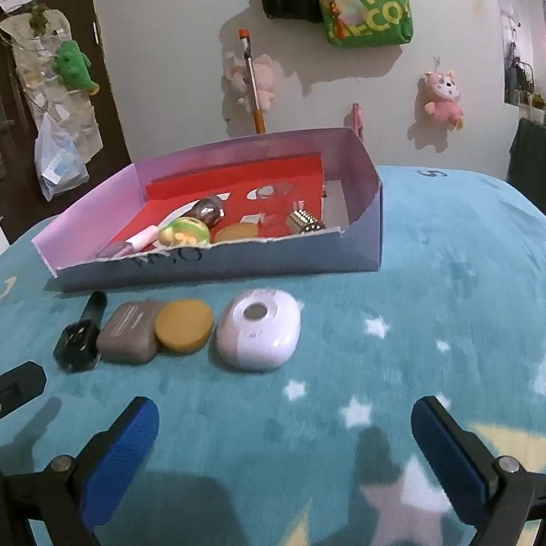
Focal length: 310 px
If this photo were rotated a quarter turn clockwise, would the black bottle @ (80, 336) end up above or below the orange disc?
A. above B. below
A

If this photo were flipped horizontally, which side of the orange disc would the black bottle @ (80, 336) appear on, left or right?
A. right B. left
A

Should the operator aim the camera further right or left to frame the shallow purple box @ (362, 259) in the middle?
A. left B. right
B

